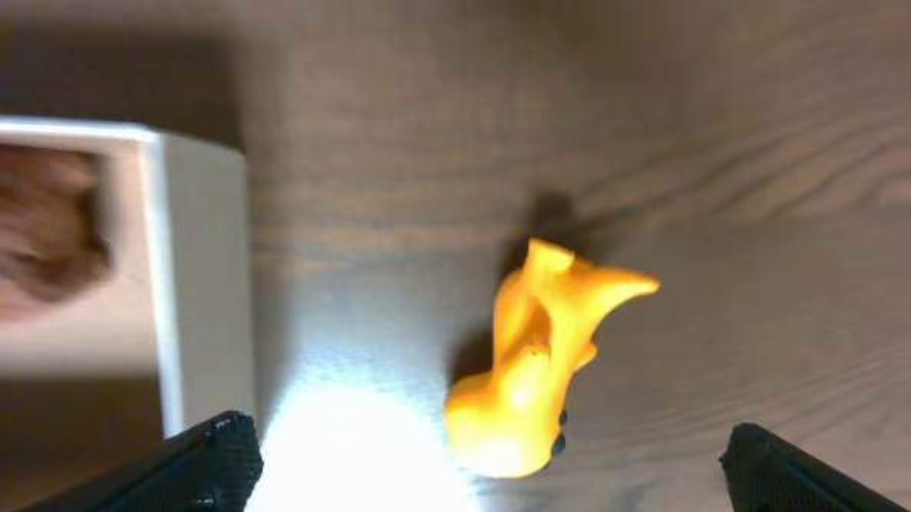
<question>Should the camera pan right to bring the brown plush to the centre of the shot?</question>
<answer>no</answer>
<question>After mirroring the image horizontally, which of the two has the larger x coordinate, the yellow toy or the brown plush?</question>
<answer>the brown plush</answer>
